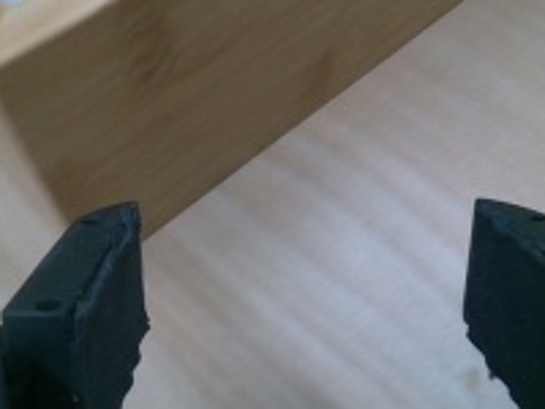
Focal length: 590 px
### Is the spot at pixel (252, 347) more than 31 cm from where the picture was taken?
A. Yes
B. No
B. No

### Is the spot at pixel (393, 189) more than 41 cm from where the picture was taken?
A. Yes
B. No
B. No

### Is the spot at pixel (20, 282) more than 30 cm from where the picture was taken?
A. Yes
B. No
B. No

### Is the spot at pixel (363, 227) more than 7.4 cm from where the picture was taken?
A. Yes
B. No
A. Yes

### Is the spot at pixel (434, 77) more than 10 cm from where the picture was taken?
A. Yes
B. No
A. Yes

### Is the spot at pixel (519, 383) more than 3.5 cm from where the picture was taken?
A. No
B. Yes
B. Yes

